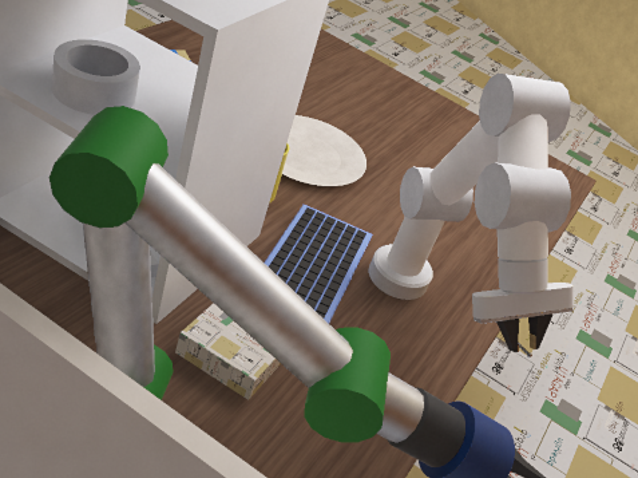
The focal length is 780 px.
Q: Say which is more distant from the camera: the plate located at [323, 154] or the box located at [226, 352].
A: The plate
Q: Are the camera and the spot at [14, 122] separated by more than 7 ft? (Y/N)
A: N
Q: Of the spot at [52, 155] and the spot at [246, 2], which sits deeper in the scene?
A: The spot at [52, 155]
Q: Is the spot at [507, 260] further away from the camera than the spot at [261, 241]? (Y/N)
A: N
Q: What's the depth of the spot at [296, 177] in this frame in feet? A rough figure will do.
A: 5 ft
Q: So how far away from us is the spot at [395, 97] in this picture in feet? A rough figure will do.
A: 6 ft
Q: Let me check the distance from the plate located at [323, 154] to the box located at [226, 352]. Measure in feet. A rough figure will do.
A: 2 ft
